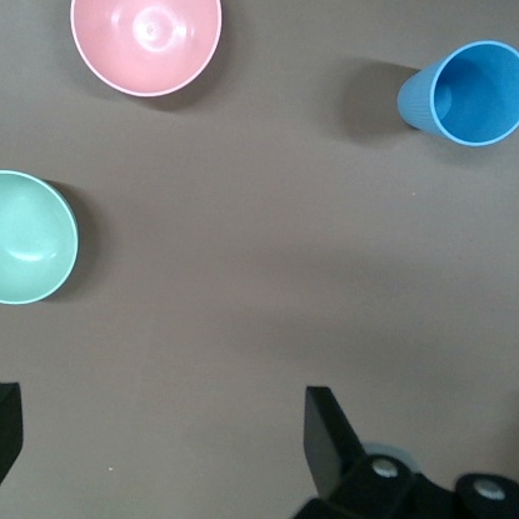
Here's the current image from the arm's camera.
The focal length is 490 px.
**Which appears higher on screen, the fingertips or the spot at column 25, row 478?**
the fingertips

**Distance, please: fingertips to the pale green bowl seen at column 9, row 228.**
0.412 m

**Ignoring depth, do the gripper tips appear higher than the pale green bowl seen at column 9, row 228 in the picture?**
no

